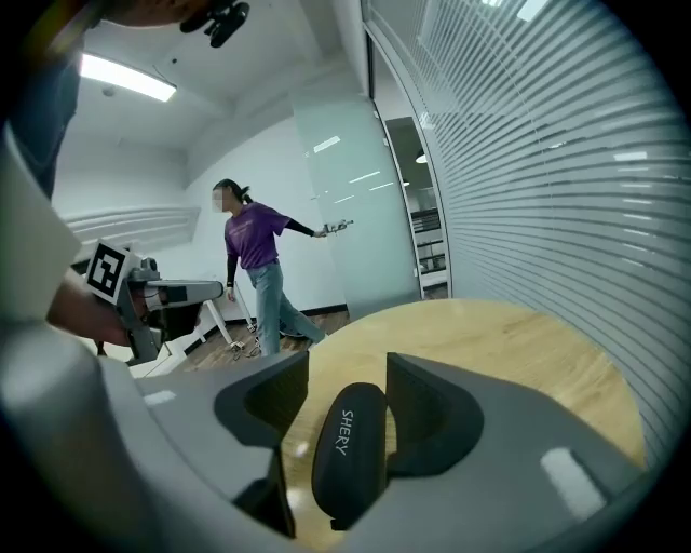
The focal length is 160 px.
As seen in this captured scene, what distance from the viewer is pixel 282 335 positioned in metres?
1.779

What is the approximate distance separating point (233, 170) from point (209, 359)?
2.459m

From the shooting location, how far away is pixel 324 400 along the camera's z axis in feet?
0.731

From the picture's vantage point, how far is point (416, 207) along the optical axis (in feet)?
5.880

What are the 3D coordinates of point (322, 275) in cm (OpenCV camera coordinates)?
(-29.3, 1.6, 193.2)

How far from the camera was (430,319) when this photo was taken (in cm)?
34.7

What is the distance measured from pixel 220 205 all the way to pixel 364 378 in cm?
127.3

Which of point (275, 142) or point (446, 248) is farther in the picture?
point (275, 142)

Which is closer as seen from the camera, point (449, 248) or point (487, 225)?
point (487, 225)

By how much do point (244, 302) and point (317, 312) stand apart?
46.69 inches

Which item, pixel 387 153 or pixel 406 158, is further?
pixel 406 158

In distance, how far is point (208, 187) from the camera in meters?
1.764

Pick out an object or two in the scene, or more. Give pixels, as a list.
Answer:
- black oval glasses case (348, 443)

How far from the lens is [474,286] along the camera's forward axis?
1.910 ft

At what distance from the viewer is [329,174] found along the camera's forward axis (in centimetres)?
154.7

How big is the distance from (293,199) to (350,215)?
2.227 ft

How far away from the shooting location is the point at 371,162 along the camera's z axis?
144.0 centimetres

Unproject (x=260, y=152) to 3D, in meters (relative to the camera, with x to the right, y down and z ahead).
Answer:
(-1.030, -1.462, 1.550)
